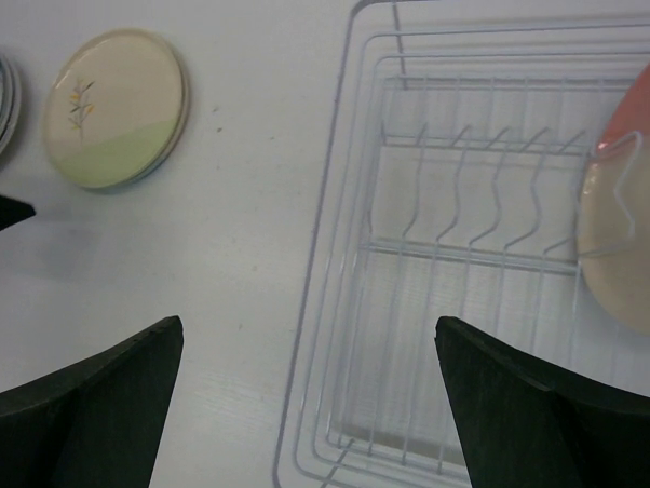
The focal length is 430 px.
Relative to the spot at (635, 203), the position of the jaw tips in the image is lower.
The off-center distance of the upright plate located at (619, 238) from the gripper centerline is 259 millimetres right.
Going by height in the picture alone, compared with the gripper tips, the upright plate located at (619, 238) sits higher.
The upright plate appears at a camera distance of 350 millimetres.
